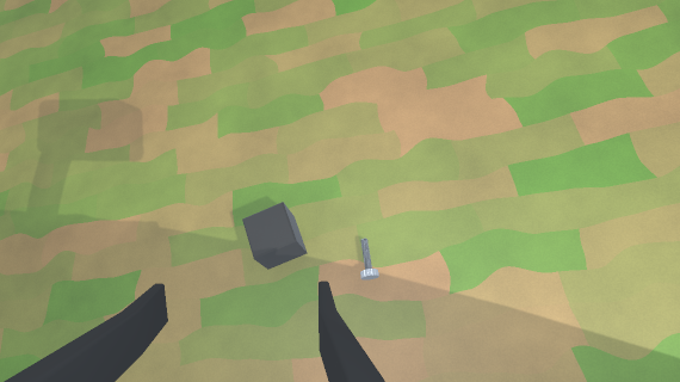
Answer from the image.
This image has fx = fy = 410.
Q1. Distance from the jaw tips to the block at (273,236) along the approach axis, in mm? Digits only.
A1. 64

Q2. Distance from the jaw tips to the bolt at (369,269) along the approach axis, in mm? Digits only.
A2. 58

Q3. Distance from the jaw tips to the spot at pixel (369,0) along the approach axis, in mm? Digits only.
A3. 176

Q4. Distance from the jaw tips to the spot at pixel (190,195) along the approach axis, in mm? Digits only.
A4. 120

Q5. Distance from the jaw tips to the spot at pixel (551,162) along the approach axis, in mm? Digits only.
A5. 79

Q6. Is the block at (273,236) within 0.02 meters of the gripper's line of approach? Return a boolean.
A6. True

